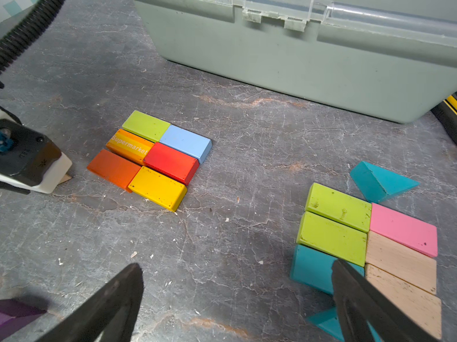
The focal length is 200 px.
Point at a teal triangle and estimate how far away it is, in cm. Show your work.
Location: (380, 182)
Edges: (375, 202), (387, 170)
Apparent size = √((387 - 375)² + (202 - 170)²) = 34 px
Actual size ≈ 3.4 cm
Distance from the camera = focal length · actual size / apparent size = 200 · 3.4 / 34 = 20.0 cm
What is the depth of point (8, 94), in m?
0.316
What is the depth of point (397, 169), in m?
0.238
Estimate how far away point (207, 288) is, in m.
0.185
